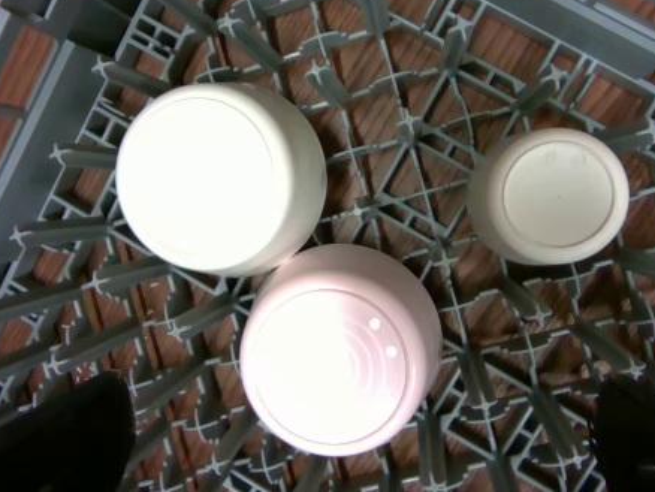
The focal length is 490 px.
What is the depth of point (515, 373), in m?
0.325
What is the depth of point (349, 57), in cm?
33.5
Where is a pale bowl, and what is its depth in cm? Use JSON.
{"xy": [337, 346], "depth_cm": 24.4}
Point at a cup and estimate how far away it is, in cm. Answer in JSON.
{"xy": [549, 198], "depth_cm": 20.3}
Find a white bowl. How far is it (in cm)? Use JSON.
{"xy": [220, 178], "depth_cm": 25.0}
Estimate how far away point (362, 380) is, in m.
0.244
